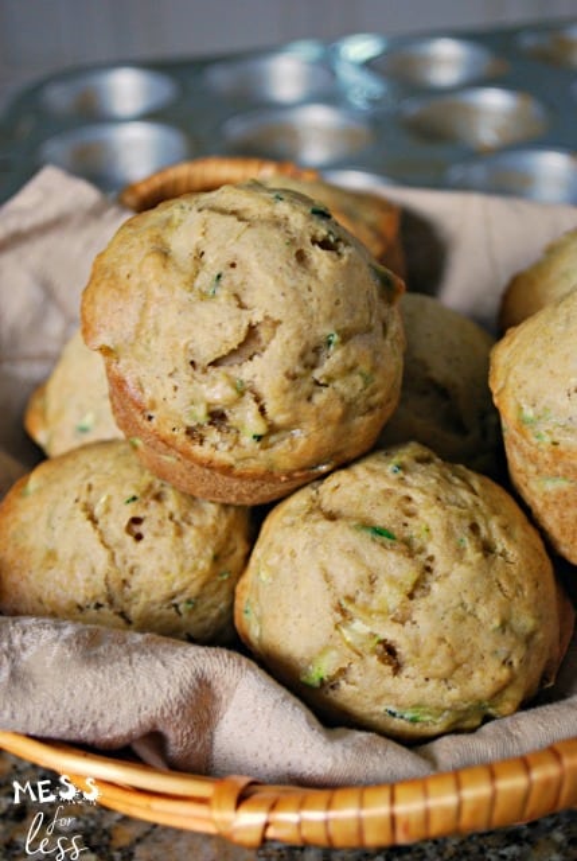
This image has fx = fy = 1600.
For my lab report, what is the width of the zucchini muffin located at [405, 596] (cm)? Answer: 7.0
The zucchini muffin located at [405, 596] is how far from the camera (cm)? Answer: 33.8
